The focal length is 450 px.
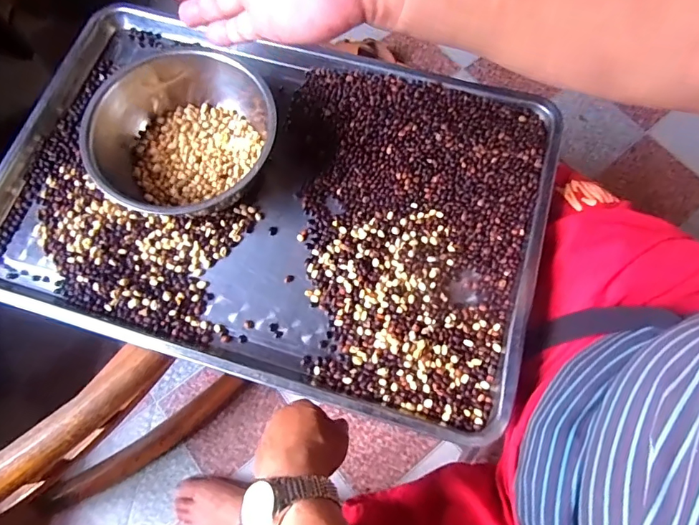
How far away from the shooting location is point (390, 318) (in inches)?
17.81

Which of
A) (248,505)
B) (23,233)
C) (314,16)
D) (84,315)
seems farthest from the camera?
(23,233)

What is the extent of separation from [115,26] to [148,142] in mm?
193

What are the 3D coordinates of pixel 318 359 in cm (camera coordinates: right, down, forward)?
(-3.2, 9.8, 45.9)

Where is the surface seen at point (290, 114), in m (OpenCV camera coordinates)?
(-0.071, -0.177, 0.541)

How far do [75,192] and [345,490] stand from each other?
2.069 feet

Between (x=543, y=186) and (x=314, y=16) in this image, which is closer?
(x=314, y=16)

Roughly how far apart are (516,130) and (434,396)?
1.015ft

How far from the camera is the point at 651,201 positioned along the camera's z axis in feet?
3.08

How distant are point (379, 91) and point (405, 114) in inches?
1.72

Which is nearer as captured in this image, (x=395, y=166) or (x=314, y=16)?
(x=314, y=16)

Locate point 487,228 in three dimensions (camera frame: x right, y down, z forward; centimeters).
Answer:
(15.0, -3.7, 49.1)

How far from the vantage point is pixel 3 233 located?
0.50 metres

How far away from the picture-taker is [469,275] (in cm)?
48.4

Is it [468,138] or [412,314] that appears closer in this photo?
[412,314]

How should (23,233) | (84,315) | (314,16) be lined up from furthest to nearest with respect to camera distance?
(23,233) > (84,315) > (314,16)

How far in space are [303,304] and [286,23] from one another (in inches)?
11.21

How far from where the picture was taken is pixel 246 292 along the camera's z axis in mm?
481

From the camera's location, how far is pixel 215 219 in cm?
49.9

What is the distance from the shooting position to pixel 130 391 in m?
0.46

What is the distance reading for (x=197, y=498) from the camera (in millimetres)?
749

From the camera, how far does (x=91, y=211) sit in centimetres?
49.6

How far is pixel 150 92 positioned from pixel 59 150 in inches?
4.92
